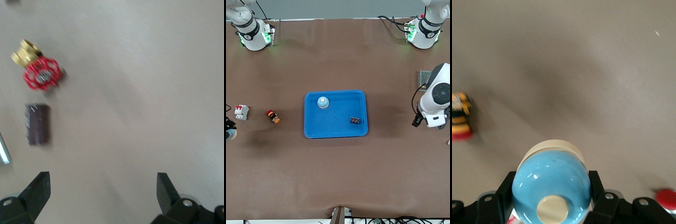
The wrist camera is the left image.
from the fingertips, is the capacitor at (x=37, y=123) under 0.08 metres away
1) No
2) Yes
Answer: 1) No
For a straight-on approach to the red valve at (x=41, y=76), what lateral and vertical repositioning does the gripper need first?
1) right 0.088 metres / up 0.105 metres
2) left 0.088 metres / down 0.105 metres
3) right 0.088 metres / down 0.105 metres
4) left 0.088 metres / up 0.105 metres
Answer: 4) left 0.088 metres / up 0.105 metres
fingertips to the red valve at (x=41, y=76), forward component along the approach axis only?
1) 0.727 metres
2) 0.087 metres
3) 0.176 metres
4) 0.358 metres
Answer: 2) 0.087 metres
